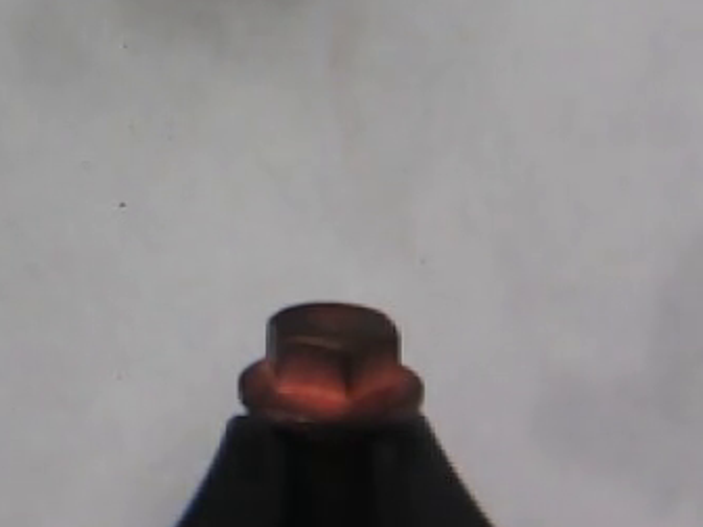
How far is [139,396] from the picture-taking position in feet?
1.063

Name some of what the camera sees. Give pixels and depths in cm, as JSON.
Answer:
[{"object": "copper bolt", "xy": [329, 369], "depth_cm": 10.7}]

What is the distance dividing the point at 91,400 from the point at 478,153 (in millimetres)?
145

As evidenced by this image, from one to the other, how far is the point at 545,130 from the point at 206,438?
0.144 m

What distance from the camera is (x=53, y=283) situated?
1.087 feet

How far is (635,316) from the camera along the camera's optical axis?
320mm

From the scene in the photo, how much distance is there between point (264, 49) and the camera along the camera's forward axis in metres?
0.341

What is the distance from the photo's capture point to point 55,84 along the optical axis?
1.124 feet

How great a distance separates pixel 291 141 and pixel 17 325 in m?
0.106

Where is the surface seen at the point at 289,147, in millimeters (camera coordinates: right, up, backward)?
(-20, 38, -335)

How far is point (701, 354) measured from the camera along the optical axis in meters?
0.318

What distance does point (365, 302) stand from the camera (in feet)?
1.068

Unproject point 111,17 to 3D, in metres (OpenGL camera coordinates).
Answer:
(-0.082, 0.084, -0.346)

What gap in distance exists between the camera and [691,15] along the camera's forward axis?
335 millimetres

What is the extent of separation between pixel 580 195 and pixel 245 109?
0.367 feet
